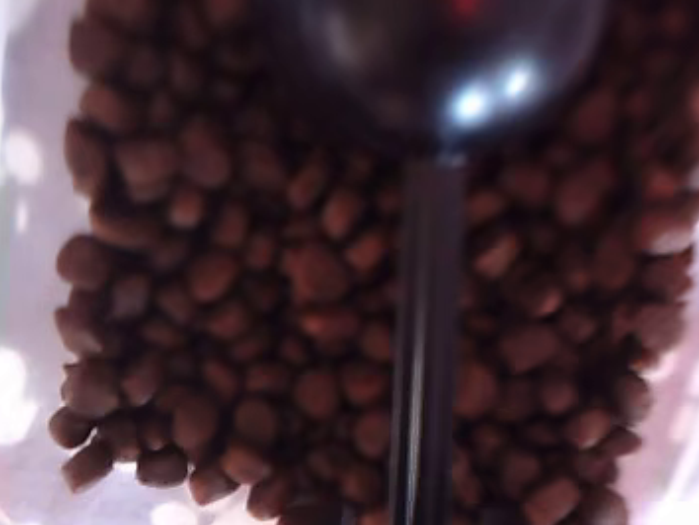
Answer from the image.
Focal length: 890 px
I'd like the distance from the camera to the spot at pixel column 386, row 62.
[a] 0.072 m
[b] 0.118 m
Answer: b
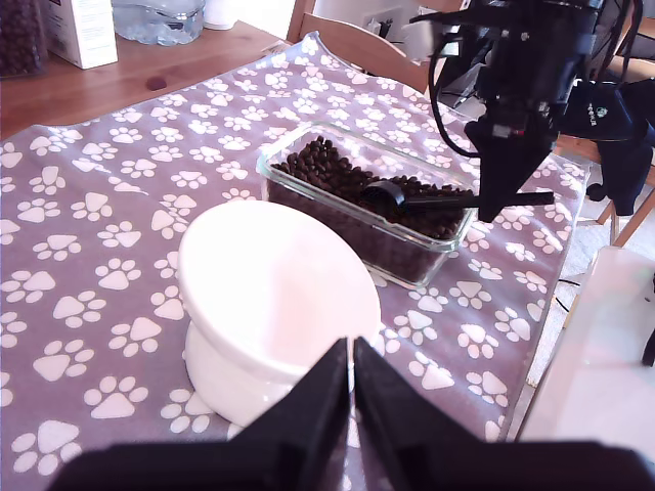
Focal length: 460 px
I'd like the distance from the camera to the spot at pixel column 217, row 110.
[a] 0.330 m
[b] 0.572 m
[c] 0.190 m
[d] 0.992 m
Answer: b
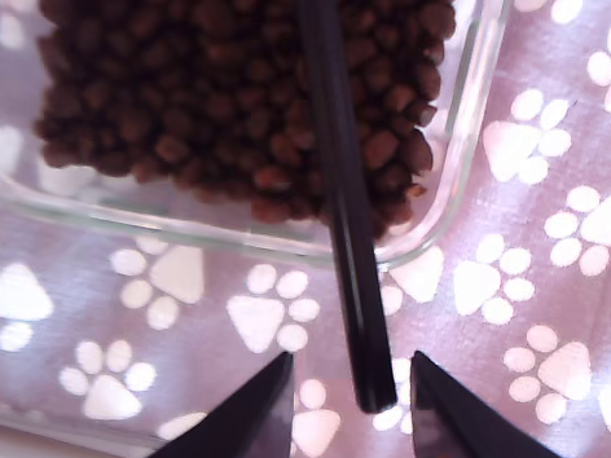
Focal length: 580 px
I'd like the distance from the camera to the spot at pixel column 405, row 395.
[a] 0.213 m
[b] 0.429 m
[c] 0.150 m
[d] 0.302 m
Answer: a
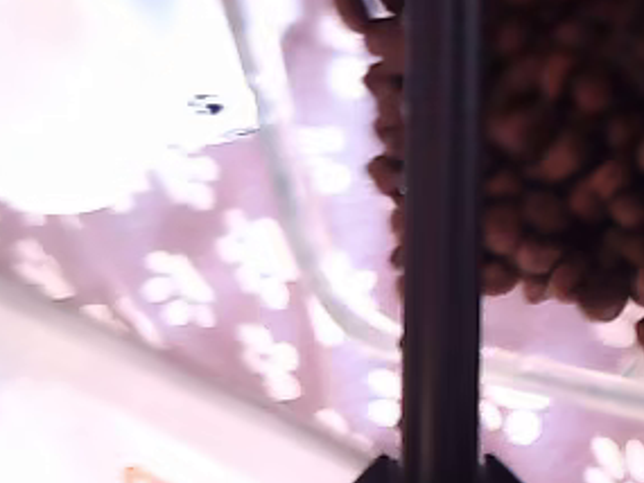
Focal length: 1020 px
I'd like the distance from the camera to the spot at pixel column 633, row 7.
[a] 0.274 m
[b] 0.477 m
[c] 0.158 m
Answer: c
